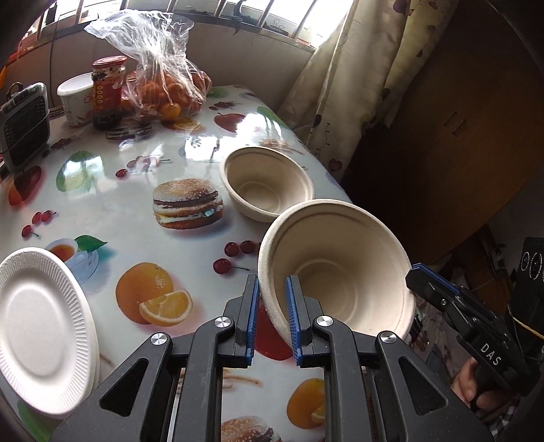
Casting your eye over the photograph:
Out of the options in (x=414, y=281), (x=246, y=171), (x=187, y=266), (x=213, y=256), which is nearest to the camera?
(x=414, y=281)

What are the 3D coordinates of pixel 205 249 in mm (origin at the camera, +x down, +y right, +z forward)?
(25, -74, 231)

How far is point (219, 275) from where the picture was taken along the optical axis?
22.0 centimetres

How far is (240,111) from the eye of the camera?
44.1 centimetres

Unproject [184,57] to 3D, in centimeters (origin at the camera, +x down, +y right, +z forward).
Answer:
(-35.7, -18.0, 30.1)

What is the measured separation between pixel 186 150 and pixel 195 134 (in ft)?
0.179

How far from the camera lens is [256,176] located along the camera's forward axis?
30.9cm

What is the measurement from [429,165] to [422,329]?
738 mm

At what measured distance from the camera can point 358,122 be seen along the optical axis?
0.502 m

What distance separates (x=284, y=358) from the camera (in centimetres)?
19.3

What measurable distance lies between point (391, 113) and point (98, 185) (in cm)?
108.0

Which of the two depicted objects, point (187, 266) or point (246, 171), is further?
point (246, 171)

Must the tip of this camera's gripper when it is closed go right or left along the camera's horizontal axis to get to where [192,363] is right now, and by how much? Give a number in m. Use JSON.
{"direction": "left", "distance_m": 0.025}

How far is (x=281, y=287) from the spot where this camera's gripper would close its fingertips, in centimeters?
3.6

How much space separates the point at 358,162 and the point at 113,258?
1.068 metres

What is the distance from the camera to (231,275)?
0.226m

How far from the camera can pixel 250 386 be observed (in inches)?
6.43

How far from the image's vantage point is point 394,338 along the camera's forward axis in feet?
0.201

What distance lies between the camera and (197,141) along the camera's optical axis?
1.090ft

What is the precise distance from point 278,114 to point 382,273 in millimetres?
752

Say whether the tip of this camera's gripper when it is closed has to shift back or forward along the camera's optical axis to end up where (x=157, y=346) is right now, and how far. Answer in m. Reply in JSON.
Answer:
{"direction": "back", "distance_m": 0.070}

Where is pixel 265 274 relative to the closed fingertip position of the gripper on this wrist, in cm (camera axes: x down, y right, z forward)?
(-0.8, -0.3, -1.2)

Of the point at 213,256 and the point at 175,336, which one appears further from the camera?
the point at 213,256

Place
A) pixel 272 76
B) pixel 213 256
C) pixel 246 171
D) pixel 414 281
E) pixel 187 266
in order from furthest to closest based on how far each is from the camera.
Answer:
pixel 272 76
pixel 246 171
pixel 213 256
pixel 187 266
pixel 414 281

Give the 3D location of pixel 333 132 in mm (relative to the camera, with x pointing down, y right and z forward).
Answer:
(-275, 182, 538)

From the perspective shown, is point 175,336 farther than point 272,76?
No

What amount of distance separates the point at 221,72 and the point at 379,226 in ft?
2.075
